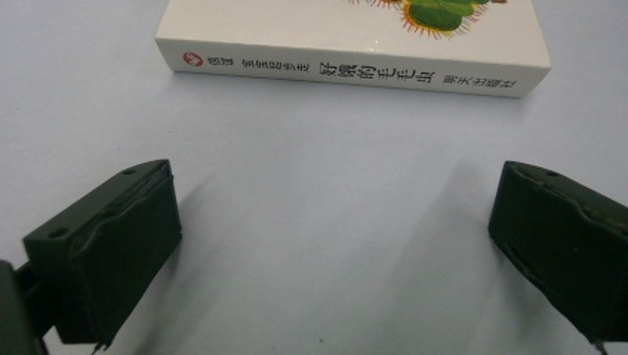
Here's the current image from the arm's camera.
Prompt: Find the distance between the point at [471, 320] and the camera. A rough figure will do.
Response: 9 cm.

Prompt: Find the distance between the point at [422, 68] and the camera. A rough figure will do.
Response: 11 cm.

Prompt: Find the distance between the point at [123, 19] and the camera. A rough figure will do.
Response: 13 cm.

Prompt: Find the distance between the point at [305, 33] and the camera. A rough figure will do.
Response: 11 cm.

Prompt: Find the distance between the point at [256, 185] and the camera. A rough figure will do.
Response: 10 cm.

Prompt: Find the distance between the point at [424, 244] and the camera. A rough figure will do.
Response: 9 cm.

